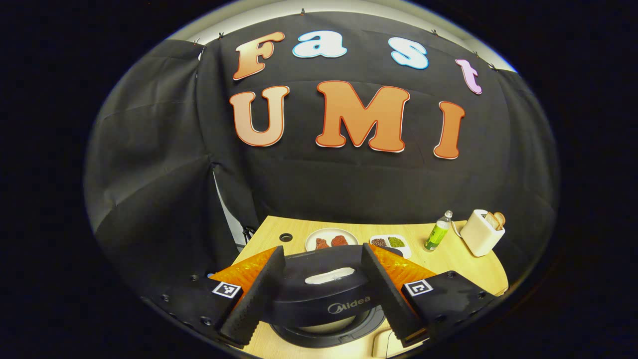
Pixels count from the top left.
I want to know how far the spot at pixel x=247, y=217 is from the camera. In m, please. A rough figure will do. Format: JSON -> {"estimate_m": 0.96}
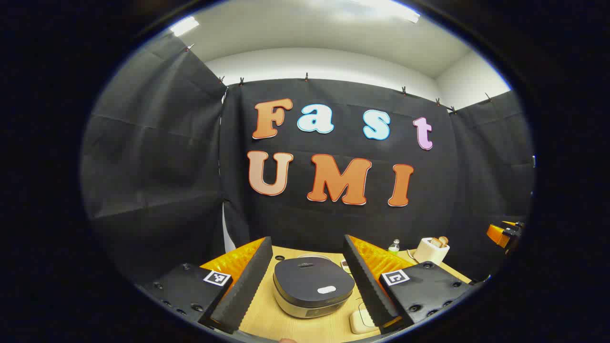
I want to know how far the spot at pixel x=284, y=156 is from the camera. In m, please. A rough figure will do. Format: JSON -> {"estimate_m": 0.89}
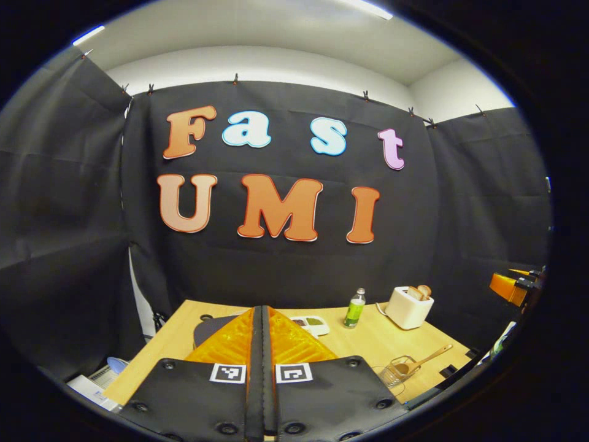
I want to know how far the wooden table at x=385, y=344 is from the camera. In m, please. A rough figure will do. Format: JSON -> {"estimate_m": 0.52}
